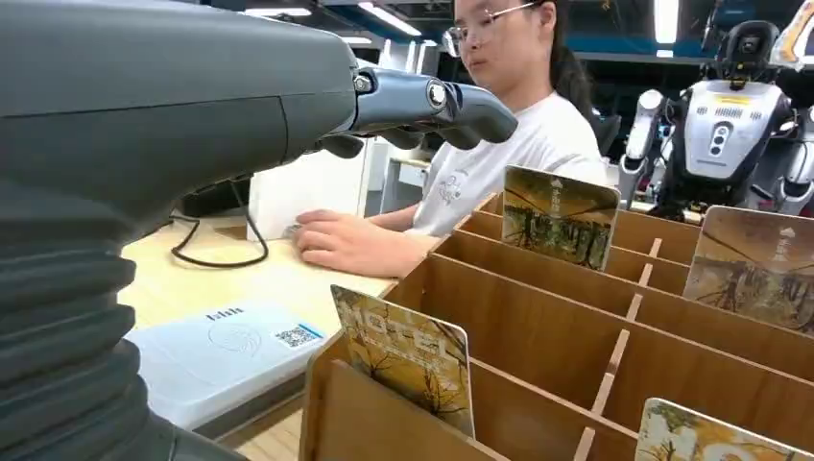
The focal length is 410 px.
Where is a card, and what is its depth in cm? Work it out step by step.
Position in the image: (561, 210)
Endpoints: (503, 204), (613, 231)
Size in pixels = √((613 - 503)² + (231 - 204)²) = 113 px
True size ≈ 5.1 cm
Depth = focal length · true size / size in pixels = 410 · 5.1 / 113 = 18.5 cm
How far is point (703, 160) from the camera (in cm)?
142.6
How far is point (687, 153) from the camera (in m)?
1.435
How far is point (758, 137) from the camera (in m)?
1.362
